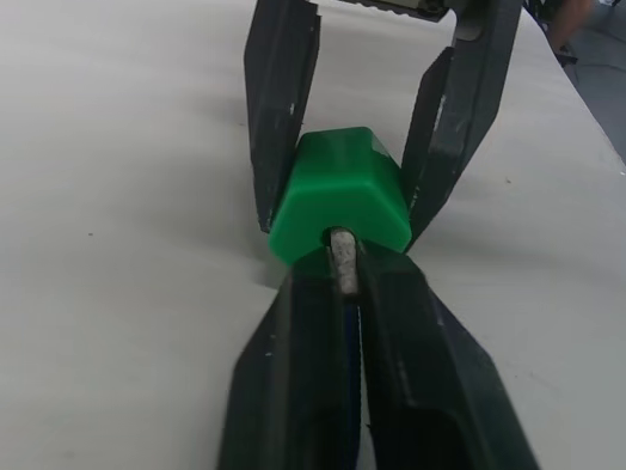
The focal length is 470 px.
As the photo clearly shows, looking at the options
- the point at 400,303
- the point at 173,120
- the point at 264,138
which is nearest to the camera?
the point at 400,303

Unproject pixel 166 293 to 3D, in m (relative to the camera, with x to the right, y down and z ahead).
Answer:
(-0.032, 0.013, 0.104)

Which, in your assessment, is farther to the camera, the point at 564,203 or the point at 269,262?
the point at 564,203

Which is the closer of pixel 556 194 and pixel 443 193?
pixel 443 193

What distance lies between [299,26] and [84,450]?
9.3cm

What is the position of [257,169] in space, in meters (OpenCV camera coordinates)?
(-0.012, -0.014, 0.102)

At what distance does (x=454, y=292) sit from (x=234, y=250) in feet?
0.179

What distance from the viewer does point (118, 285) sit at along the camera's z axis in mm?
103

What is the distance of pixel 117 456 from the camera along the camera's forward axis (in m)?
0.080

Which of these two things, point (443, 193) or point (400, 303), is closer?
point (400, 303)

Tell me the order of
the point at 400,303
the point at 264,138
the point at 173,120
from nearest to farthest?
the point at 400,303
the point at 264,138
the point at 173,120

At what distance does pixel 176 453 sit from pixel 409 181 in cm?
7.2

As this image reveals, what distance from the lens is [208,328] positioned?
3.89 inches

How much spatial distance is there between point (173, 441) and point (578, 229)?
126 millimetres

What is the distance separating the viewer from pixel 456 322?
7.3 centimetres

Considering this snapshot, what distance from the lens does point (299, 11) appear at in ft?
0.336

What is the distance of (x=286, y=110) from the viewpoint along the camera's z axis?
0.099 metres

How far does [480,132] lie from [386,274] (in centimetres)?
4.1

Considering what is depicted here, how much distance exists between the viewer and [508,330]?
11.0cm

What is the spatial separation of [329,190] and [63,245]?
64 millimetres

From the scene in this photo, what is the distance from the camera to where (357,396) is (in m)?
0.071

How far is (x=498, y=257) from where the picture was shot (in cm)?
12.7

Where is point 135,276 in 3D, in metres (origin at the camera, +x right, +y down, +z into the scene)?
(-0.040, 0.009, 0.106)
